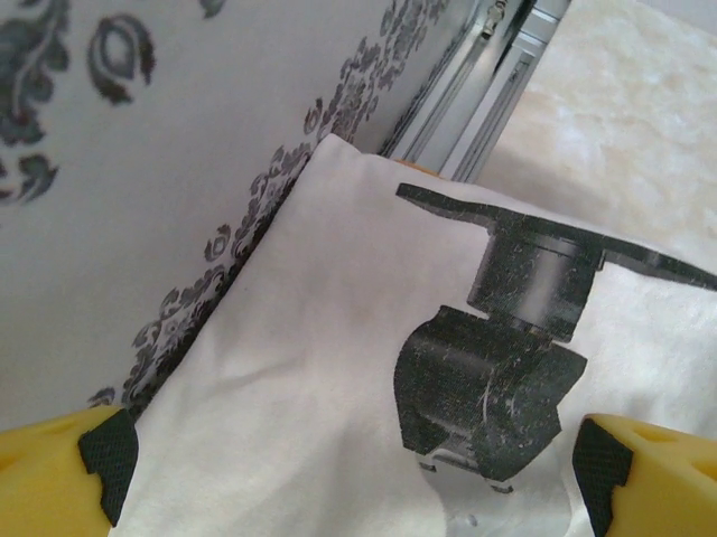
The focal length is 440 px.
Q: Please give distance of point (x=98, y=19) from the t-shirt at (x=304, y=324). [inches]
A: 4.6 in
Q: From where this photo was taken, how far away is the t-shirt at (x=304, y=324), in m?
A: 0.162 m
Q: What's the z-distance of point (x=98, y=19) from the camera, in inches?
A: 2.5 in
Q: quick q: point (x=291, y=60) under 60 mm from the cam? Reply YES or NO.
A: NO
